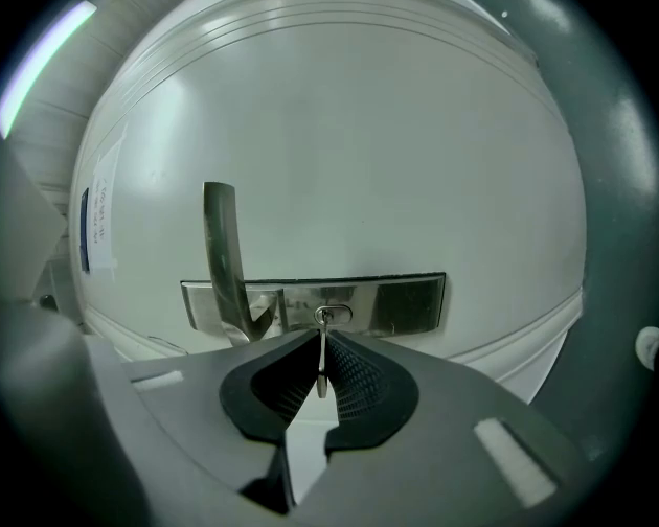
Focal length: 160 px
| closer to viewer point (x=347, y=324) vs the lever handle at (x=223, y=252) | lever handle at (x=223, y=252) |
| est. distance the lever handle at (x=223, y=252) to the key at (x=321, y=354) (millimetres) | 105 |
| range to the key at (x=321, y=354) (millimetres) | 101 |
